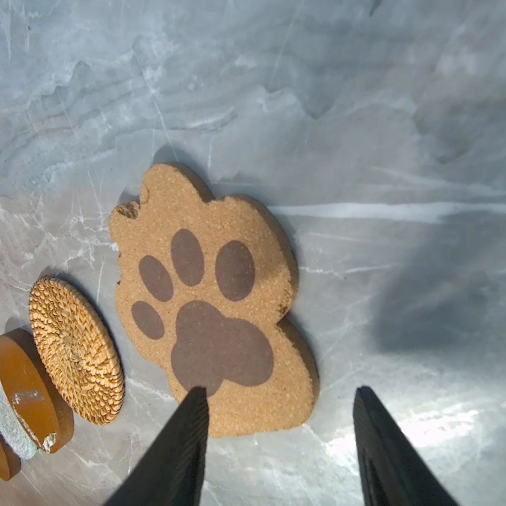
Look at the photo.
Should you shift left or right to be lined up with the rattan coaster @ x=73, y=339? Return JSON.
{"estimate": "left"}
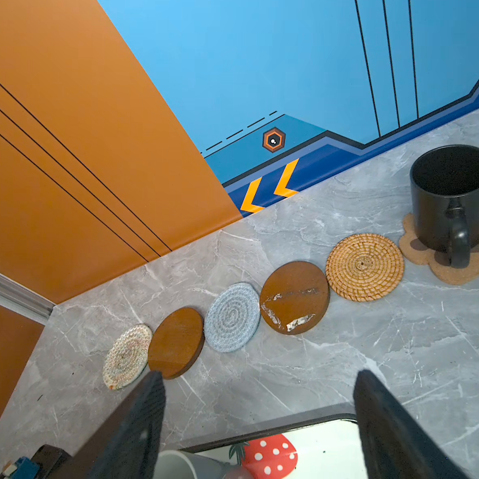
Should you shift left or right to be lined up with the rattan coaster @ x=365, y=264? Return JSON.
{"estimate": "right"}
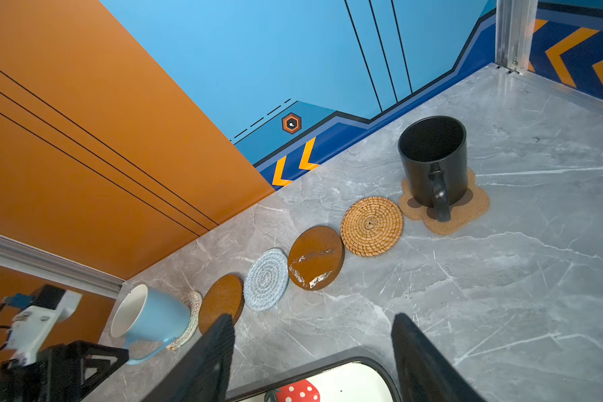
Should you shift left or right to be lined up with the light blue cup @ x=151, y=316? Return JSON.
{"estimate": "left"}
